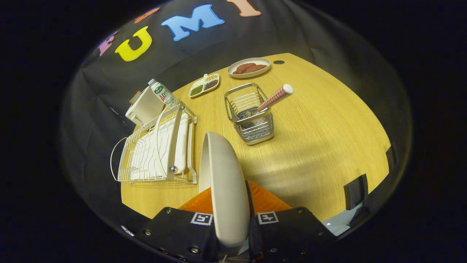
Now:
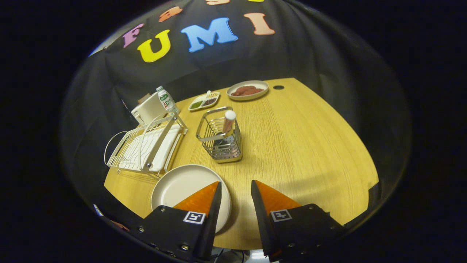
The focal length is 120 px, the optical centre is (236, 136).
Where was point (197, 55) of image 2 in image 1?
[183, 43]
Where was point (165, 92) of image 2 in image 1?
[159, 85]
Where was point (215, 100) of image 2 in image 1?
[217, 82]
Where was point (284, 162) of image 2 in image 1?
[316, 132]
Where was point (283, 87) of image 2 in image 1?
[283, 61]
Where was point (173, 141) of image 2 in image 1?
[186, 133]
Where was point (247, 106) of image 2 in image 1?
[255, 82]
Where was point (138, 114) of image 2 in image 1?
[133, 115]
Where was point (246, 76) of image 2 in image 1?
[239, 56]
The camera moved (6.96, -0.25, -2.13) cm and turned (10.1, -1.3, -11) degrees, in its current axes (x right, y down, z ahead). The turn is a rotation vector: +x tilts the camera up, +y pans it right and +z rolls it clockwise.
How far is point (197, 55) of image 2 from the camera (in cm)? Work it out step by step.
Match in image 1: (183, 43)
Lens distortion: too large to triangulate
Estimated depth ≈ 59.2 cm
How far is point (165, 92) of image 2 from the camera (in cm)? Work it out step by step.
Match in image 1: (159, 85)
Lens distortion: too large to triangulate
Estimated depth ≈ 47.7 cm
